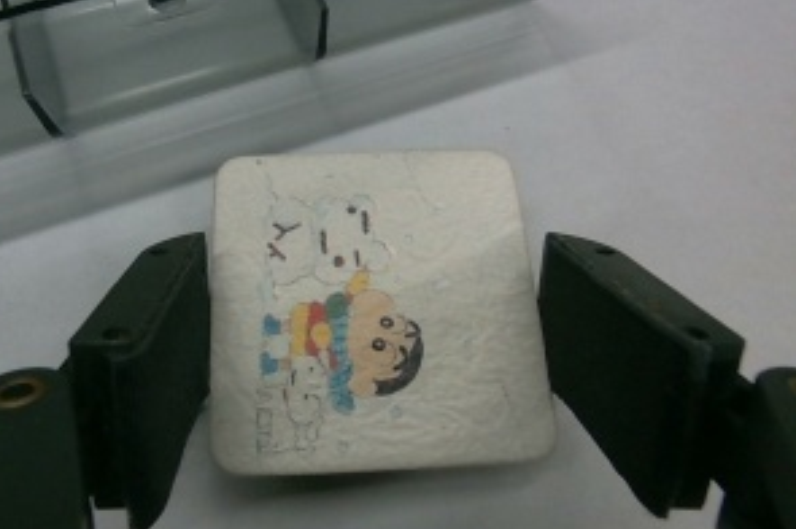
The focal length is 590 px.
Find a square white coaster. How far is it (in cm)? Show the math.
Pixel: (379, 352)
Endpoints: (213, 317), (534, 306)
Apparent size = √((534 - 213)² + (317 - 306)²) = 321 px
Physical size ≈ 5.1 cm
Depth = focal length · physical size / apparent size = 590 · 5.1 / 321 = 9.4 cm
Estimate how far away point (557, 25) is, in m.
0.16
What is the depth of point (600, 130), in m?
0.15
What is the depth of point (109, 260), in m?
0.12
